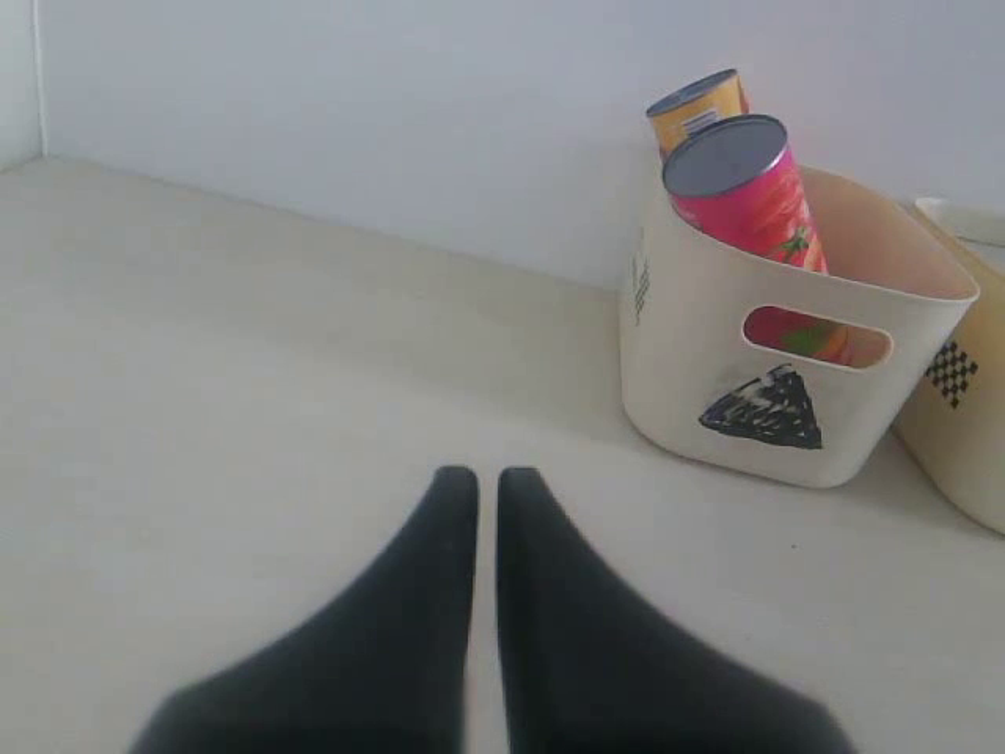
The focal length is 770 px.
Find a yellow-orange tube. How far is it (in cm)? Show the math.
Position in the image: (693, 107)
Endpoints: (655, 132), (740, 85)
Span in the image = √((740 − 655)² + (132 − 85)²) = 97 px
Actual span ≈ 5.5 cm
Distance = focal length × actual span / span in the image = 770 × 5.5 / 97 = 43.7 cm
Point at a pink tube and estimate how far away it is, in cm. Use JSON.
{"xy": [754, 190], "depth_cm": 37.5}
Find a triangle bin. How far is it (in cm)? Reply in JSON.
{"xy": [785, 377], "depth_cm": 40.8}
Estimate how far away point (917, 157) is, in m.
0.575
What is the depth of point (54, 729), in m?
0.267
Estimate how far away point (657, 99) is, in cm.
57.6
